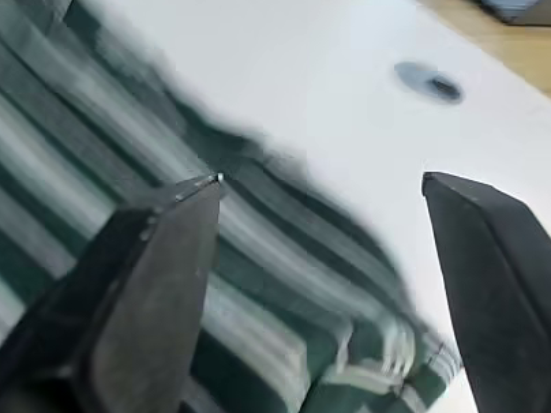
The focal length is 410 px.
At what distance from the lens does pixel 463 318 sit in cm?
7.8

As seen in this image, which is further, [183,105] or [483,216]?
[183,105]

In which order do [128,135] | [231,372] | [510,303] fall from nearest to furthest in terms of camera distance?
1. [510,303]
2. [231,372]
3. [128,135]

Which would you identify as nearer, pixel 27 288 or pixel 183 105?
pixel 27 288

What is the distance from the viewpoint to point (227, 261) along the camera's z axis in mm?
162

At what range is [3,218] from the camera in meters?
0.156

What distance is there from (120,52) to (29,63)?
0.043 metres

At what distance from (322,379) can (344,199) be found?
8.7 cm

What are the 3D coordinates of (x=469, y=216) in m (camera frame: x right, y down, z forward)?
(0.036, 0.002, 0.073)

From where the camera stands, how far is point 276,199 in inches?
7.48

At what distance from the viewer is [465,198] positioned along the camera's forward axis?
0.075 m

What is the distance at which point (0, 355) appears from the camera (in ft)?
0.190

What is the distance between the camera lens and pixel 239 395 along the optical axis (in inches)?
5.03

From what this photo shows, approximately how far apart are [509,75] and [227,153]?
29.1cm

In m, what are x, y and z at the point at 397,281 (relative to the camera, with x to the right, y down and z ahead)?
(0.052, 0.032, 0.174)

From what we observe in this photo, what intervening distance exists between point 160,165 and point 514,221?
0.154 m

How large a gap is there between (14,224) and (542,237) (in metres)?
0.163

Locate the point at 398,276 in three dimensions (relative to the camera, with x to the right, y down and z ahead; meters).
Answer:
(0.053, 0.030, 0.176)

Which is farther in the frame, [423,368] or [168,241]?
[423,368]

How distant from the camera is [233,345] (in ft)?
0.449

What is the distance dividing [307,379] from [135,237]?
9.0 cm

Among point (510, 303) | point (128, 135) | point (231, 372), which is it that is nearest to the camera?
point (510, 303)

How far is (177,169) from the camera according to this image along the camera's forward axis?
0.189 meters
